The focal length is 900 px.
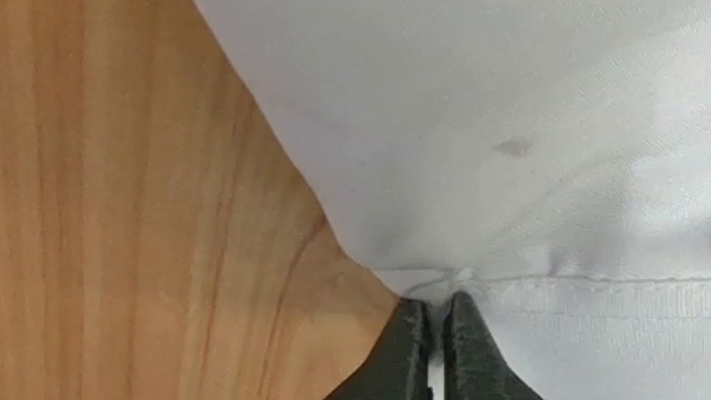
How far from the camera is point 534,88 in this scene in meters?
0.12

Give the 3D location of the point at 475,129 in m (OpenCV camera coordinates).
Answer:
(0.017, -0.010, 0.128)

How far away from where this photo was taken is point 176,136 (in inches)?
5.28

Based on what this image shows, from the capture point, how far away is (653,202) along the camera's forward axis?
0.13 metres

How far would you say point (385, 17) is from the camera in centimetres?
12.1

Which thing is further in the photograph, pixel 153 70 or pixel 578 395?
pixel 578 395

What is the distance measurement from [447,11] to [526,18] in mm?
11

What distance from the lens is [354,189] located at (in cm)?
13.5

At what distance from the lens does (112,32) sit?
0.12m

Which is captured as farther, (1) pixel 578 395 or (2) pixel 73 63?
(1) pixel 578 395

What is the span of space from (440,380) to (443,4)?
0.05 metres

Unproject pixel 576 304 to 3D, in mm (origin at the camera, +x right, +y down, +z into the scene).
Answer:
(37, 18, 147)

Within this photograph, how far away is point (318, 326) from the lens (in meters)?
0.16

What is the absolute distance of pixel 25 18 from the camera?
0.12 meters

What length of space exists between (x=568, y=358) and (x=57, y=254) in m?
0.09

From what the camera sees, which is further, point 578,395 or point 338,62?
point 578,395

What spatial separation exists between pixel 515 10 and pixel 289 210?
48 millimetres

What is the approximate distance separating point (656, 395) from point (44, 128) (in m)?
0.11

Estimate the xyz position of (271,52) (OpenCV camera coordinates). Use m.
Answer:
(-0.011, -0.020, 0.125)

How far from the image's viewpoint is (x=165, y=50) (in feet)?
0.41

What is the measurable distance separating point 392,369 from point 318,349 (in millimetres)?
57
